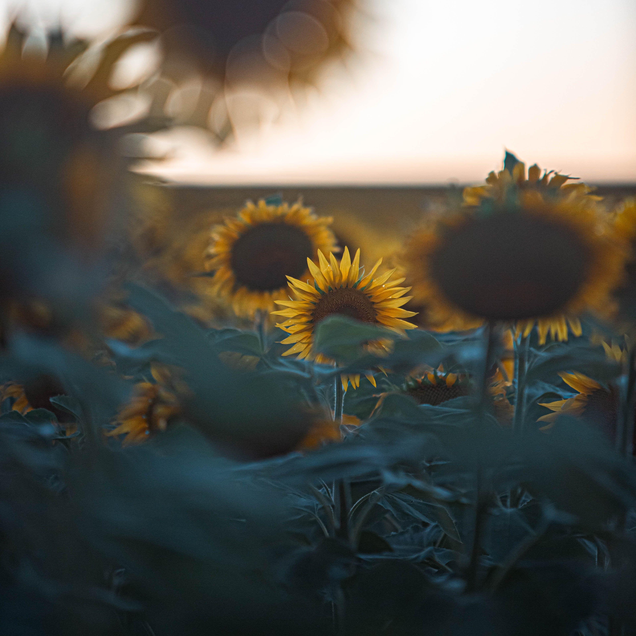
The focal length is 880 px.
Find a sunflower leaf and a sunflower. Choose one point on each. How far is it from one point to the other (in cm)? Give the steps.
Sunflower leaf: at (346, 337), depth ≈ 88.0 cm
Sunflower: at (516, 259), depth ≈ 86.4 cm
Difference in the image plane ≈ 18.3 cm
Depth difference = 88.0 - 86.4 = 1.6 cm
Distance = √(difference in the image plane² + depth difference²) = √(18.3² + 1.6²) = 18.4 cm
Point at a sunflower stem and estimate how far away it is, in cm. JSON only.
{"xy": [520, 381], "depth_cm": 121.8}
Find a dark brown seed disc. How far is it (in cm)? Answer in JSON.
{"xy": [511, 266], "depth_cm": 86.1}
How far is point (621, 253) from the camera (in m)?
0.99
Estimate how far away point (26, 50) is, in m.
1.30
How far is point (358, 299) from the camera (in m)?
1.43
